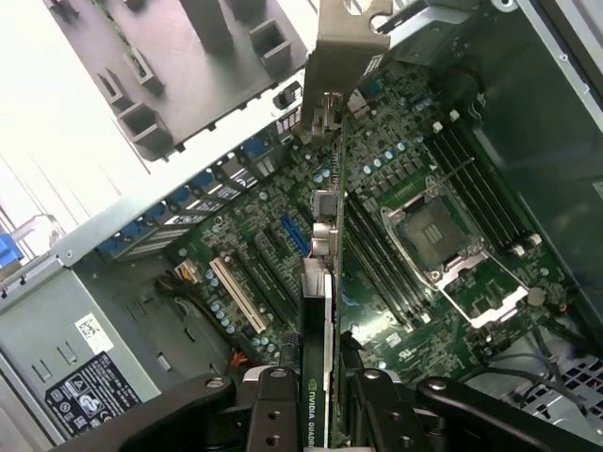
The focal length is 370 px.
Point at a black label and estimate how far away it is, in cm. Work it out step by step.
Position in the image: (90, 392)
Edge pixels: (59, 420), (122, 375)
Size in the image = √((122 - 59)² + (420 - 375)²) = 77 px
Actual size ≈ 5.0 cm
Distance = focal length · actual size / size in the image = 370 · 5.0 / 77 = 24.0 cm
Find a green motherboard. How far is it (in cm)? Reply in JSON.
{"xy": [236, 235], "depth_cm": 37.8}
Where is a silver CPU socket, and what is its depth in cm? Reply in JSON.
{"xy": [438, 235], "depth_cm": 37.7}
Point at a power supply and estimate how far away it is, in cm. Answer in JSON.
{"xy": [38, 319], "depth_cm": 23.1}
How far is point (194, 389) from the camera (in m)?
0.095
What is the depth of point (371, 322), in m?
0.379
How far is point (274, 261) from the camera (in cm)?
37.8
